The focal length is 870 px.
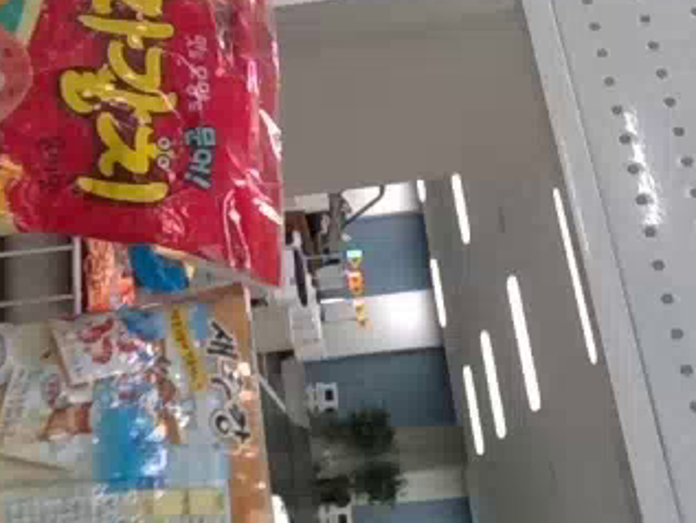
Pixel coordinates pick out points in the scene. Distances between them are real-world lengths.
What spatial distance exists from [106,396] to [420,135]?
1.675 meters

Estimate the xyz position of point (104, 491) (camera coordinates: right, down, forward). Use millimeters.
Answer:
(-91, 86, 319)

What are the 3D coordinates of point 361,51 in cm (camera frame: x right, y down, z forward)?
(2.4, -43.5, 179.0)

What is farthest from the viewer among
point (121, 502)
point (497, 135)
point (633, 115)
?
point (497, 135)

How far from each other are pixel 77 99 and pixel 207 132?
0.060 meters

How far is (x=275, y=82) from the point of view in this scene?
0.423 m

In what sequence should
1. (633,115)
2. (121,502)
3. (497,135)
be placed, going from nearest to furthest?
(121,502)
(633,115)
(497,135)

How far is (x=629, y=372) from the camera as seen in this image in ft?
1.308

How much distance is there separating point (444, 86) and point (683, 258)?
1486 millimetres

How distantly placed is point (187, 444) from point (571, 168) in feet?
0.737

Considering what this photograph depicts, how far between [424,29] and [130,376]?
151.5 cm

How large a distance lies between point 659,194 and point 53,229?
279 millimetres

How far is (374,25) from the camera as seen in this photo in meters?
1.740

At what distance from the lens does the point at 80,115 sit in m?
0.371

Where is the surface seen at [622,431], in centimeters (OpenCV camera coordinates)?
(11.5, 7.2, 39.3)

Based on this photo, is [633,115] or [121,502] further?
[633,115]

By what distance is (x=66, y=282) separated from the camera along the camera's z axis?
3.914 feet

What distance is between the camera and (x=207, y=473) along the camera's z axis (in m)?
0.341

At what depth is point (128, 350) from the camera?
1.148ft

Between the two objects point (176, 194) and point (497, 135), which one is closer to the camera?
point (176, 194)

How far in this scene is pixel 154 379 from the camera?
0.348 m

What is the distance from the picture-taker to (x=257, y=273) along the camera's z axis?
0.395 meters
